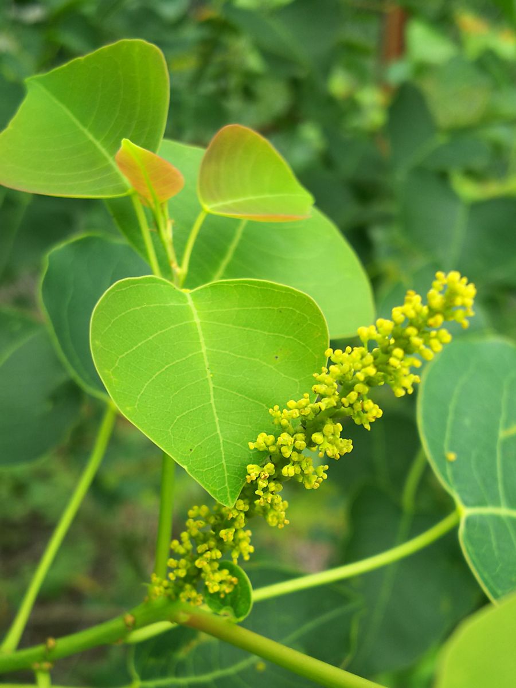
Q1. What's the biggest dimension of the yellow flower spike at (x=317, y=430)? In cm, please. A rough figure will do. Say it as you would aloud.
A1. eight centimetres

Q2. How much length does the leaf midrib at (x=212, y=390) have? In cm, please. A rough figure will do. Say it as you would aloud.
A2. four centimetres

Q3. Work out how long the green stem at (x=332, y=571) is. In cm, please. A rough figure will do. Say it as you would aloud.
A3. eight centimetres

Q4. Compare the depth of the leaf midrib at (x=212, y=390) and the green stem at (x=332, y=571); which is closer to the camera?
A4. the leaf midrib

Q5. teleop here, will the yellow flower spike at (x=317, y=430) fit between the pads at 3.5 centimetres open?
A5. yes

